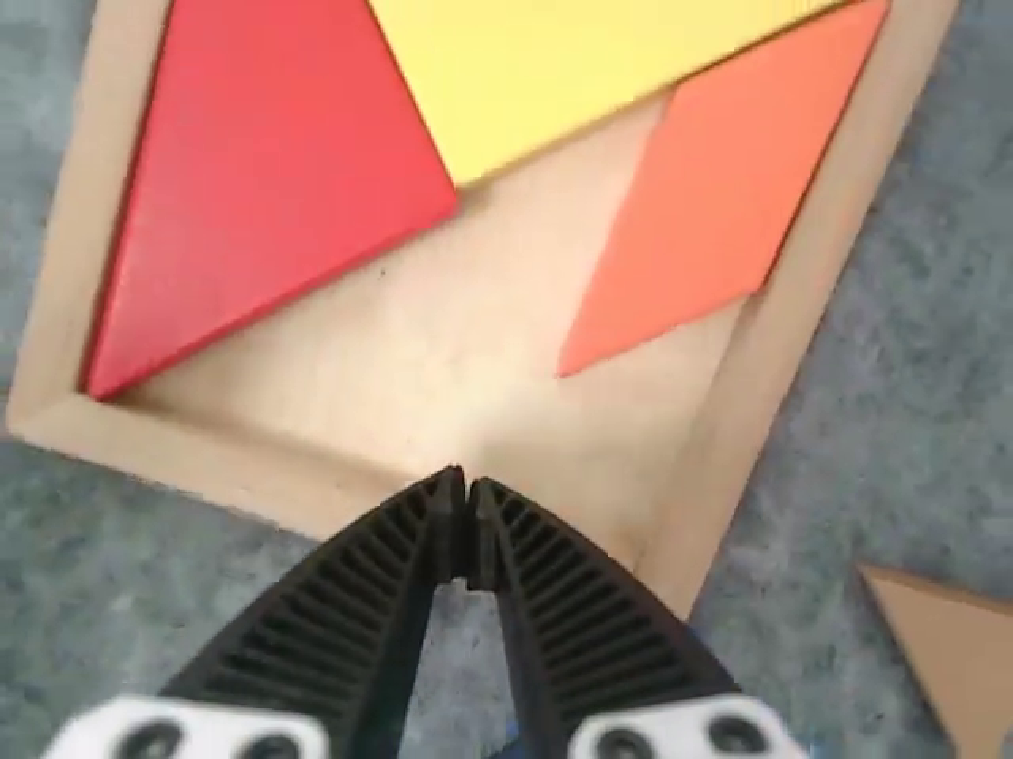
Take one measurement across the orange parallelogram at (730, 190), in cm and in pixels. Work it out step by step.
Physical span ≈ 2.7 cm
Edge pixels: (645, 151), (793, 219)
Span in pixels = √((793 − 645)² + (219 − 151)²) = 163 px
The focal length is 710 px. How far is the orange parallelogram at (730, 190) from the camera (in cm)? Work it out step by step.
Distance from the camera = focal length × physical span / span in pixels = 710 × 2.7 / 163 = 11.8 cm
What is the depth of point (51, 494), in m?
0.13
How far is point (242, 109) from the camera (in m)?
0.11
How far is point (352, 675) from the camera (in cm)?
8.1
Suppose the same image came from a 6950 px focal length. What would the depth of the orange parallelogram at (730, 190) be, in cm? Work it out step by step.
Distance from the camera = focal length × physical span / span in pixels = 6950 × 2.7 / 163 = 115.1 cm
